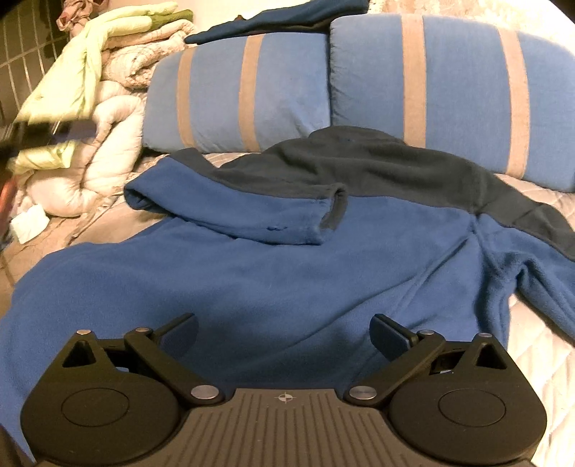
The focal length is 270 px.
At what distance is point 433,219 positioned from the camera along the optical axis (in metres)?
0.304

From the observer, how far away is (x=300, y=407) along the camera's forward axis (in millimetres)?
52

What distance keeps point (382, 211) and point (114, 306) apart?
0.330 m

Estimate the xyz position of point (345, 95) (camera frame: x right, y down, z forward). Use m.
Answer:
(0.118, -0.313, 0.474)

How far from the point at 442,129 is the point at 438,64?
131 mm

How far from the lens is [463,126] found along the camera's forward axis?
378 millimetres

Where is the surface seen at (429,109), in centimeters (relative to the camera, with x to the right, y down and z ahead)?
(26.4, -26.0, 39.8)

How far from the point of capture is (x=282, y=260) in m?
0.300

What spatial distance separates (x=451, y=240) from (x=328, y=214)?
0.522 ft

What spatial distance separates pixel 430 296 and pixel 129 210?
1.959 feet

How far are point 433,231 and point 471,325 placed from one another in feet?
0.434

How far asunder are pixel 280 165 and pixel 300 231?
0.650 feet

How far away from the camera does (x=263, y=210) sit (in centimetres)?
37.4

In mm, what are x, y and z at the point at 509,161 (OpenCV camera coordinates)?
(419, -166, 356)

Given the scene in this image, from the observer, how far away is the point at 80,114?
1.532 feet

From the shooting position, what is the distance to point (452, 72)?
13.42 inches

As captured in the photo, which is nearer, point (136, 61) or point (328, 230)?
point (328, 230)

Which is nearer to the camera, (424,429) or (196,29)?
(424,429)

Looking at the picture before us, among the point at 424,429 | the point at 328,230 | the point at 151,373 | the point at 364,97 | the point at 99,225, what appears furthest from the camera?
the point at 99,225

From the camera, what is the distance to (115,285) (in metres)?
0.225

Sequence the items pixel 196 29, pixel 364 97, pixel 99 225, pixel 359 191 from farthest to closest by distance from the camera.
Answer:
pixel 196 29, pixel 99 225, pixel 364 97, pixel 359 191

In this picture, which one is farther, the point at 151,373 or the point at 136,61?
the point at 136,61

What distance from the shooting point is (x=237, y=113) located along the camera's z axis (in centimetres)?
57.9
